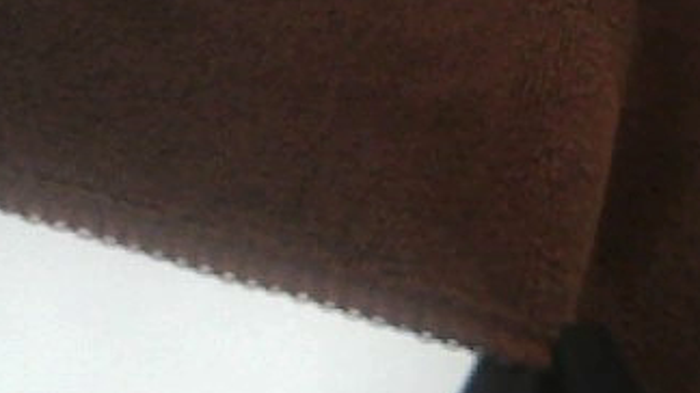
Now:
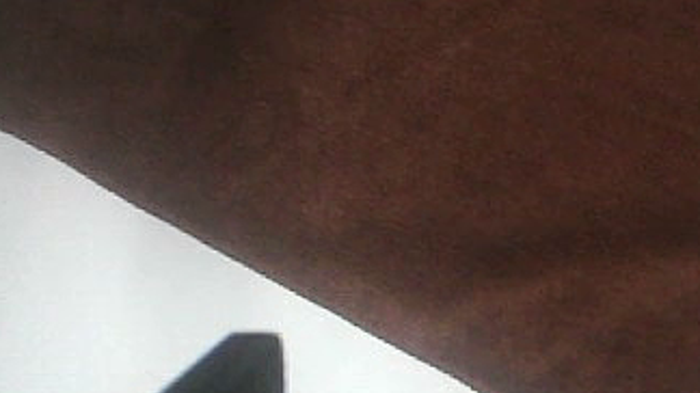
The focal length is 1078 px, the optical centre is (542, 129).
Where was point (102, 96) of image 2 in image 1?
out of view
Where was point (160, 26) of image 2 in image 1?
out of view
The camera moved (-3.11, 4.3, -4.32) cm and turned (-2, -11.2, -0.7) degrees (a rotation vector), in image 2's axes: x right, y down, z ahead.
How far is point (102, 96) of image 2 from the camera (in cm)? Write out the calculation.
Same point in image 1: out of view, so can't triangulate
Depth by eye ≈ 39.8 cm
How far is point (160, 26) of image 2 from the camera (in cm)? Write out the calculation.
Same point in image 1: out of view, so can't triangulate
Depth by eye ≈ 38.9 cm
